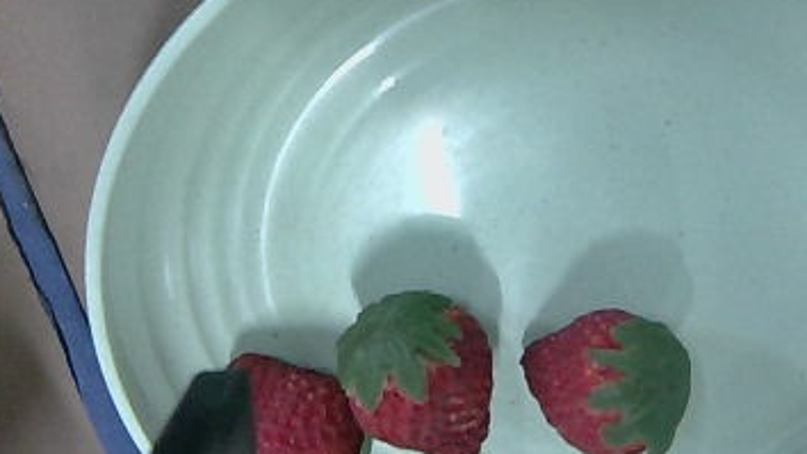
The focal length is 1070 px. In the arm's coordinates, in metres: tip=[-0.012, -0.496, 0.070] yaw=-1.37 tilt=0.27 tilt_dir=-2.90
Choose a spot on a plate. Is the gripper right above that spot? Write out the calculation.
Plate: at (541, 85)
Where the gripper would land: (554, 166)
Offset right in the picture ~ -0.002 m
Offset up in the picture ~ 0.019 m
Picture right, in the arm's axes = (cos(yaw), sin(yaw)) = (cos(-1.37), sin(-1.37)) = (0.199, -0.980)
Picture up, in the arm's axes = (-sin(yaw), cos(yaw)) = (0.980, 0.199)
Move = offset right * picture right + offset up * picture up = -0.002 * (0.199, -0.980) + 0.019 * (0.980, 0.199) = (0.018, 0.006) m
Target = tip + move = (-0.012, -0.496) + (0.018, 0.006) = (0.006, -0.490) m
Distance to move = sqrt(0.018**2 + 0.006**2) = 0.019 m
Lined up (within 0.02 m)? 0.019 < 0.02, so yes
